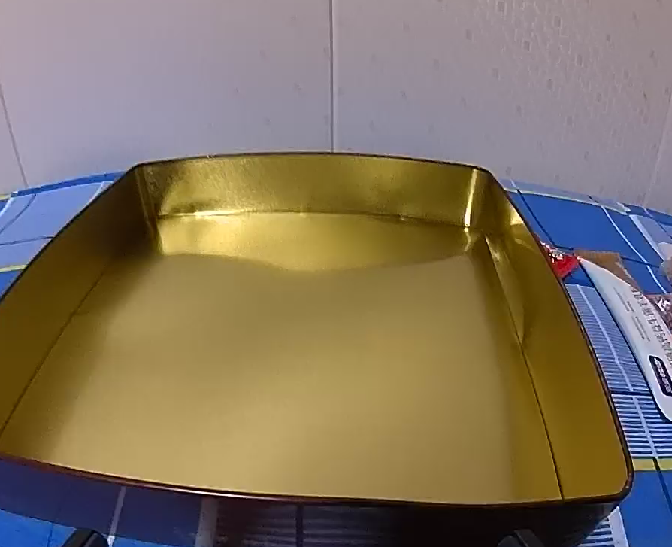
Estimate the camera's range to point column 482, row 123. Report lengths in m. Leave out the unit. 0.471
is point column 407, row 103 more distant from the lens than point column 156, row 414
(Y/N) Y
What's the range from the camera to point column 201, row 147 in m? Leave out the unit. 0.491
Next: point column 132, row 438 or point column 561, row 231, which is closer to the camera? point column 132, row 438
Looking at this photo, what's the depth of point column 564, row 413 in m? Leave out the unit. 0.176
